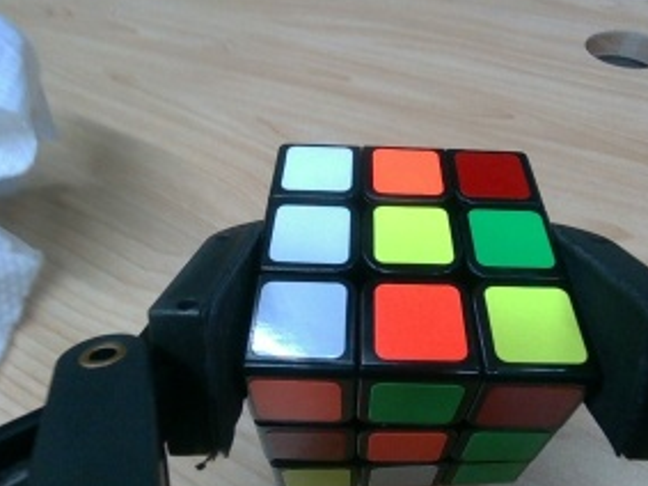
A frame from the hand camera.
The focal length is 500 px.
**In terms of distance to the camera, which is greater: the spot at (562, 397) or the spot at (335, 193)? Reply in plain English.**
Ranking the spot at (562, 397) and the spot at (335, 193) by depth, the farther comes out as the spot at (335, 193).

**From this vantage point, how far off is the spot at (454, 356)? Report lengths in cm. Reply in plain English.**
Along the camera's viewing axis, the spot at (454, 356) is 7.4 centimeters out.

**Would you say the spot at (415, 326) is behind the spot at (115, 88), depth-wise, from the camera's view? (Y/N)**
N

